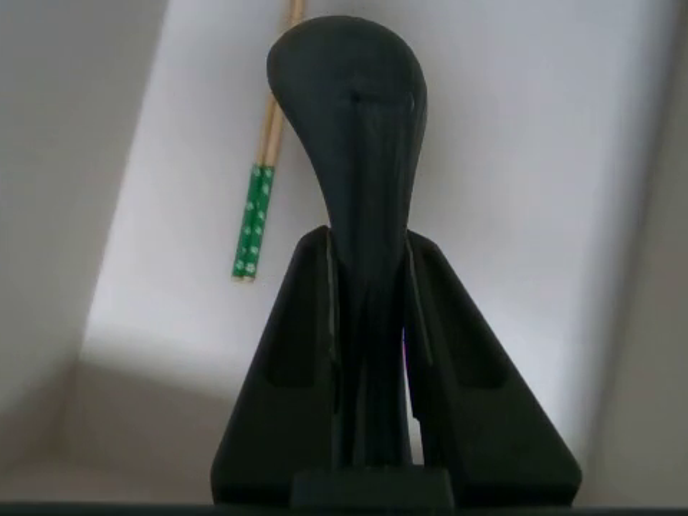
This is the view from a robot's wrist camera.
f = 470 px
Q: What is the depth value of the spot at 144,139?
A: ~27.5 cm
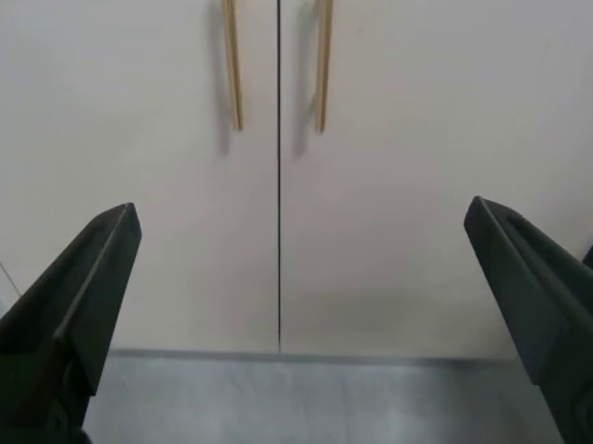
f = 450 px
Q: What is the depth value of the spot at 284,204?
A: ~56.2 cm
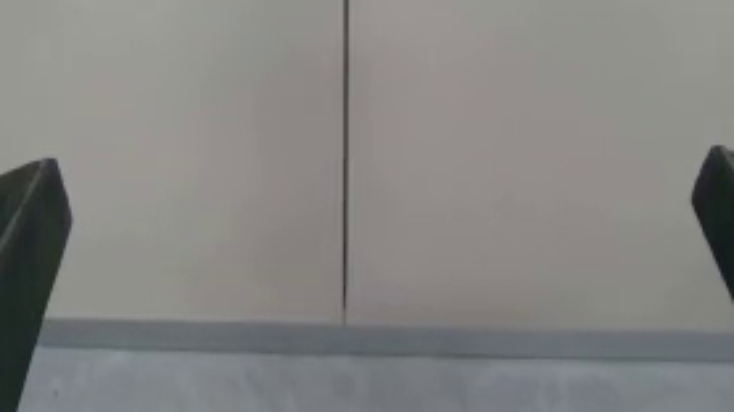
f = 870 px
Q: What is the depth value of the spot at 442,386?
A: ~96.0 cm
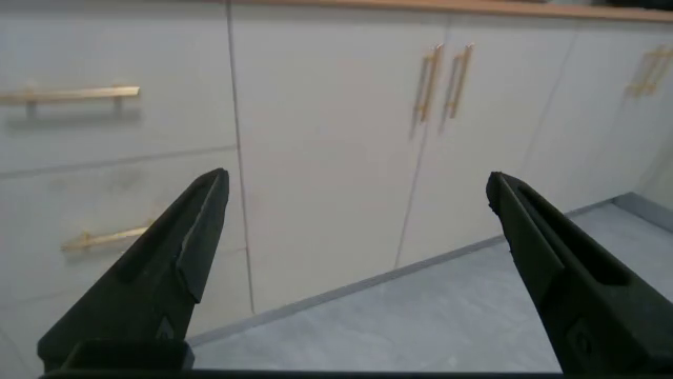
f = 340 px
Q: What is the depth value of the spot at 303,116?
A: ~65.2 cm
